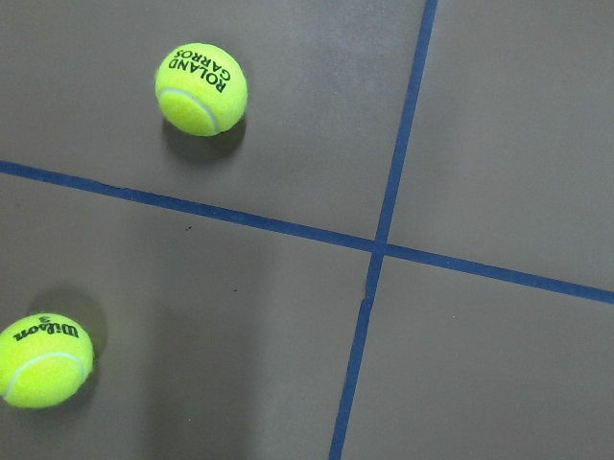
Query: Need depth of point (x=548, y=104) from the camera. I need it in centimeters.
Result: roughly 37.6 cm
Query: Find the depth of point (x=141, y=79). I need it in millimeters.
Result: roughly 374 mm
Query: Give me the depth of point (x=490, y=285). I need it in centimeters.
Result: roughly 37.1 cm
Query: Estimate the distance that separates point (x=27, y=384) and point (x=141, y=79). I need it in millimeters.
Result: roughly 250 mm
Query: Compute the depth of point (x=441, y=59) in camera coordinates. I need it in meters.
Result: roughly 0.377 m
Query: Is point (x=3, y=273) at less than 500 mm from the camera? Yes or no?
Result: yes
